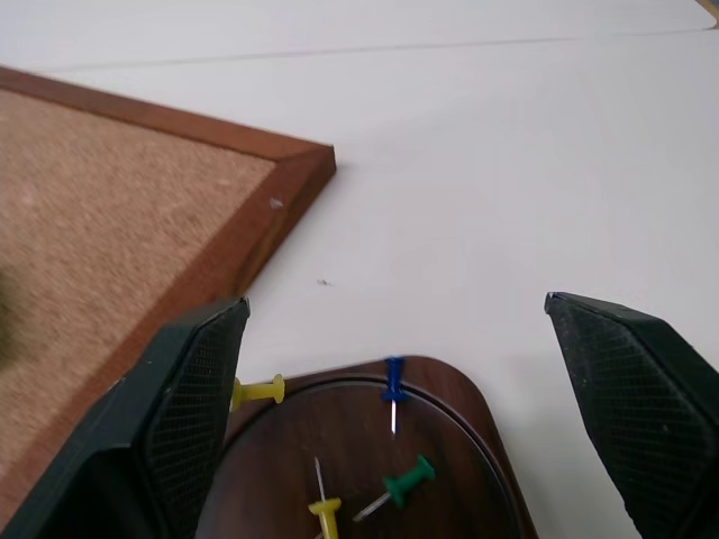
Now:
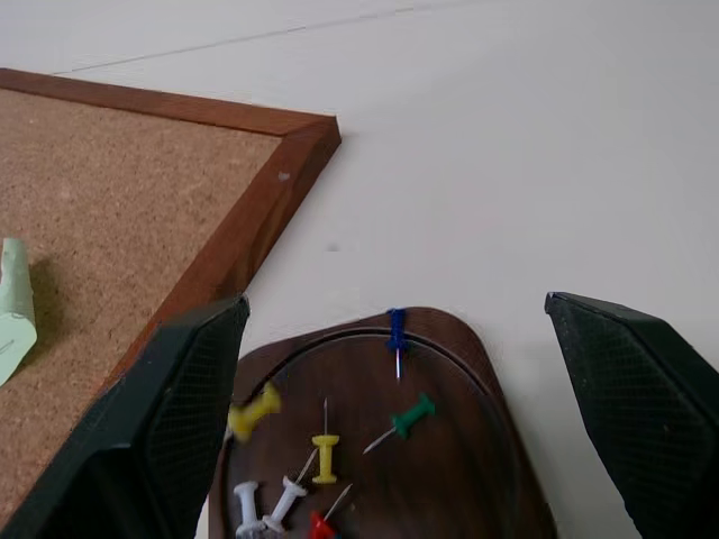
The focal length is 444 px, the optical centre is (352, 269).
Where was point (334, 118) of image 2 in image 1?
[331, 147]
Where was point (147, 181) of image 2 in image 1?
[124, 194]
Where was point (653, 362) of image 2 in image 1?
on the gripper
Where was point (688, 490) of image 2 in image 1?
on the gripper
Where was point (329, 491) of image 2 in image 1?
out of view
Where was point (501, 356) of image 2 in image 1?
[503, 415]
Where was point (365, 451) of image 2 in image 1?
[358, 519]
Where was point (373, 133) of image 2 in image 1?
[370, 166]
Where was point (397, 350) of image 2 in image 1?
[392, 403]
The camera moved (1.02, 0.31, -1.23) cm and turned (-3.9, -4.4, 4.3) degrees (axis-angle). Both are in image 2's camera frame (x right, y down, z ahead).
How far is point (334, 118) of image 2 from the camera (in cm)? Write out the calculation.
Match in image 1: (331, 147)
Lens distortion: small
Without the rotation = (331, 147) rotated by (3.9, 4.4, -4.3) degrees = (355, 115)
Parallax in x = 355 - 334 = 21 px
Pixels from centre = 355 - 352 = 3 px
Depth = (focal length × move right - pixels from centre × move ahead) / parallax = (444 × 1.02 - 3 × (-1.23)) / 21 = (452.88 - (-3.69)) / 21 = 456.57 / 21 = 21.7 cm
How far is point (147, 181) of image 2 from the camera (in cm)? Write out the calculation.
Match in image 1: (124, 194)
Lens distortion: small
Without the rotation = (124, 194) rotated by (3.9, 4.4, -4.3) degrees = (157, 182)
Parallax in x = 157 - 147 = 10 px
Pixels from centre = 157 - 352 = -195 px
Depth = (focal length × move right - pixels from centre × move ahead) / parallax = (444 × 1.02 - (-195) × (-1.23)) / 10 = (452.88 - 239.85) / 10 = 213.03 / 10 = 21.3 cm
